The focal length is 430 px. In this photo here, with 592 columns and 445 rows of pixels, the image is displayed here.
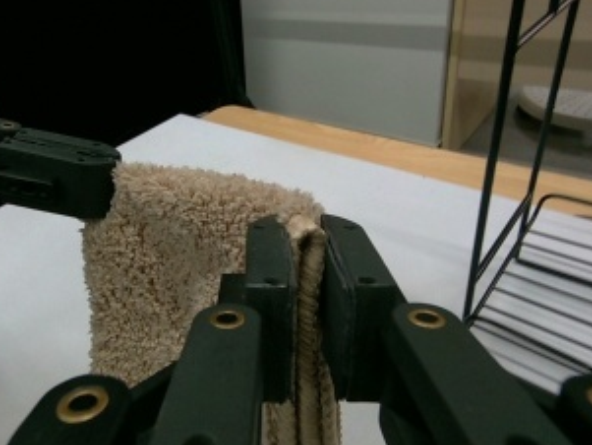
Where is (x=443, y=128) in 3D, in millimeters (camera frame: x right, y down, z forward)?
(511, -326, 1528)

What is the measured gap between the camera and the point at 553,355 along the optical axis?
27.9 cm

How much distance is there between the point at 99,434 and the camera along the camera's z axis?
4.6 centimetres

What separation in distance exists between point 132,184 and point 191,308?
0.050 metres

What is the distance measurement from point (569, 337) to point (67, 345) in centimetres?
35.6

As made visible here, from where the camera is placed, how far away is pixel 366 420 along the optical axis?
0.834ft

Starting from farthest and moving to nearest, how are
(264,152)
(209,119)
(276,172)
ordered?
(209,119) → (264,152) → (276,172)

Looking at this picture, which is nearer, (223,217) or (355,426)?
(223,217)

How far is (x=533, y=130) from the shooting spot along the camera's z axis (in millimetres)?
1739

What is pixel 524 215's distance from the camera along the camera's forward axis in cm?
32.2

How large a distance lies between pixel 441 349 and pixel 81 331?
0.336 meters

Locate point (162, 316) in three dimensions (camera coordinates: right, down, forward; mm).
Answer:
(-49, 34, 154)

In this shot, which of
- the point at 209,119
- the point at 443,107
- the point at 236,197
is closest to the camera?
the point at 236,197

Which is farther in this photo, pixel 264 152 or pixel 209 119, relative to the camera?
pixel 209 119

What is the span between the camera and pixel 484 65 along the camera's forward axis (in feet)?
4.539

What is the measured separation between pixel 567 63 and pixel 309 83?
34.60 inches

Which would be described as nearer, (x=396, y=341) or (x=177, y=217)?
(x=396, y=341)

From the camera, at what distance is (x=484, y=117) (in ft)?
6.021

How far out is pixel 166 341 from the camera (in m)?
0.159

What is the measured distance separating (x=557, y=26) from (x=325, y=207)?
3.818 ft

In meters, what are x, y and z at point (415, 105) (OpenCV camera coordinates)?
(0.420, -0.413, 1.539)

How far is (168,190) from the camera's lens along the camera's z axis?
14.1 cm

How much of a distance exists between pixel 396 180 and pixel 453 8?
1.103 m
